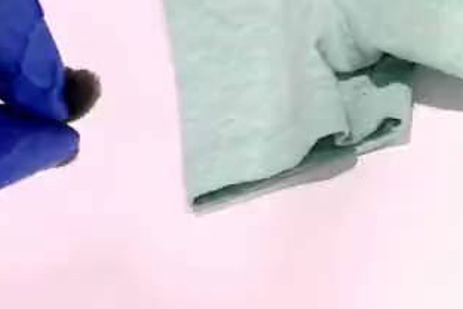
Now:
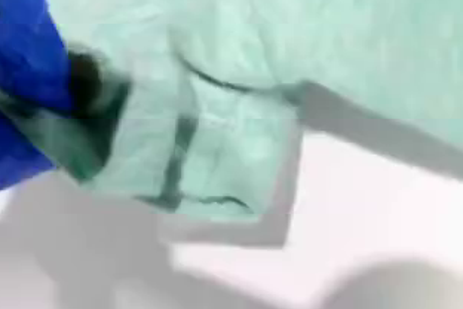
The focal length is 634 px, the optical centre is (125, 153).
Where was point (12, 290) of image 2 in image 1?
out of view
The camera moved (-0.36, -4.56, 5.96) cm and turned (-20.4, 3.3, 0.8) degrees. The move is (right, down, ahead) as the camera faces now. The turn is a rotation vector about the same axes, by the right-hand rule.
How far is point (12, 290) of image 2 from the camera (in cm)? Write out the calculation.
Same point in image 1: out of view, so can't triangulate
Estimated depth ≈ 14.8 cm
